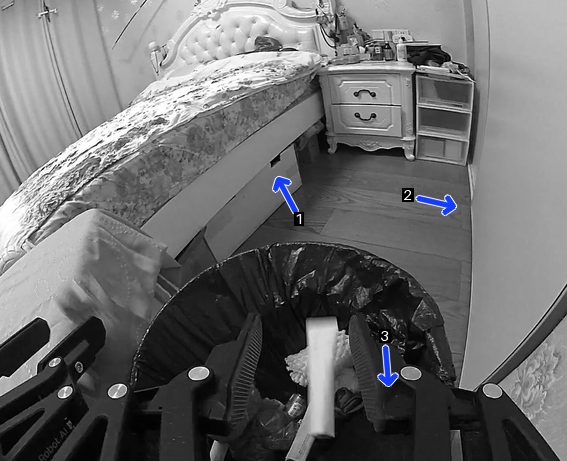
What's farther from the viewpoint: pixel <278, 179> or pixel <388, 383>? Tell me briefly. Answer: pixel <278, 179>
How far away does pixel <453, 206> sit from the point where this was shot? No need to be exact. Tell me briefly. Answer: Somewhere near 1.11 m.
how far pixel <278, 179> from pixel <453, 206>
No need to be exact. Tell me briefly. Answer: I get 0.84 m.
